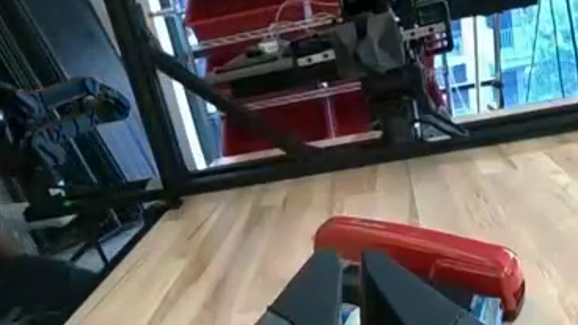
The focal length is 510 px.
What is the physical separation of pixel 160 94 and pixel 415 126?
15.40 inches

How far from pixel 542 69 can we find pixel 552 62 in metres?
0.075

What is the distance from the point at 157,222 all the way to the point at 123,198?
15.1 centimetres

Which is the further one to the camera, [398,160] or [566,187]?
[398,160]

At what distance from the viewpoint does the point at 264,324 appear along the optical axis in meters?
0.070

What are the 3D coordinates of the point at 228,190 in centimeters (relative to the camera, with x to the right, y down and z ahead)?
(-9.6, 4.6, 81.9)

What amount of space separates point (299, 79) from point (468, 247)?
34.68 inches

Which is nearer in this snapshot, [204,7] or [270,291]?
[270,291]

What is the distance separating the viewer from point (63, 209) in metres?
0.900

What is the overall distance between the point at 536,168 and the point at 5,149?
2.685ft

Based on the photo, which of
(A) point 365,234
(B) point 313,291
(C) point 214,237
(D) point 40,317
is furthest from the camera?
(C) point 214,237

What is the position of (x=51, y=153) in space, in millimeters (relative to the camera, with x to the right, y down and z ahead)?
(-415, -16, 898)

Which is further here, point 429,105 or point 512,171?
point 429,105

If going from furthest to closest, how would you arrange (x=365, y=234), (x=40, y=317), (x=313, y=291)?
(x=40, y=317) → (x=365, y=234) → (x=313, y=291)

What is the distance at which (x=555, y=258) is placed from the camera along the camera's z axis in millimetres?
422

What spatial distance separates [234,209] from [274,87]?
1.870 feet

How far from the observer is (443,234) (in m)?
0.399

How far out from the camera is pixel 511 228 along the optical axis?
0.489 meters

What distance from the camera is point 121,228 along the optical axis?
0.866 m

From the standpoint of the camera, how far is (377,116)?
0.763 meters

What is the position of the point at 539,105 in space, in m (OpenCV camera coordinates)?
(0.400, -0.090, 0.787)

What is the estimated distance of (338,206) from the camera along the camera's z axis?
2.113 feet

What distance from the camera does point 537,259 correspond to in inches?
16.75
